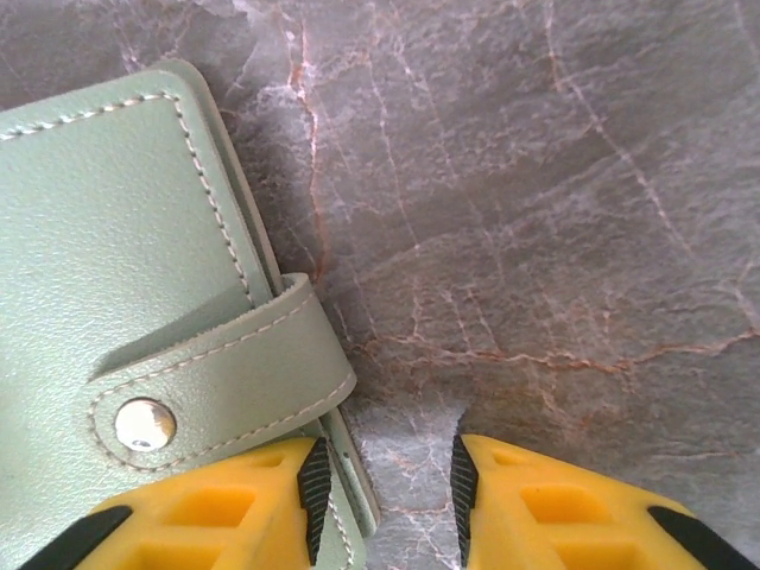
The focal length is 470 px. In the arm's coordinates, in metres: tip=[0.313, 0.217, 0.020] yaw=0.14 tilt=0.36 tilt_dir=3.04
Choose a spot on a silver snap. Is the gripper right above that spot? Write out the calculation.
Silver snap: at (144, 424)
Where the gripper would land: (392, 444)
Error right in the picture: about -0.042 m
Error up in the picture: about 0.010 m
Picture right, in the arm's axes = (cos(yaw), sin(yaw)) = (cos(0.14), sin(0.14)) = (0.990, 0.140)
Picture up, in the arm's axes = (-sin(yaw), cos(yaw)) = (-0.140, 0.990)
Move = error right * picture right + error up * picture up = -0.042 * (0.990, 0.140) + 0.010 * (-0.140, 0.990) = (-0.043, 0.004) m
Goal = tip + move = (0.313, 0.217) + (-0.043, 0.004) = (0.270, 0.221) m
Distance to move = sqrt((-0.043)^2 + 0.004^2) = 0.043 m
Lined up (within 0.02 m)? 0.043 >= 0.02, so no
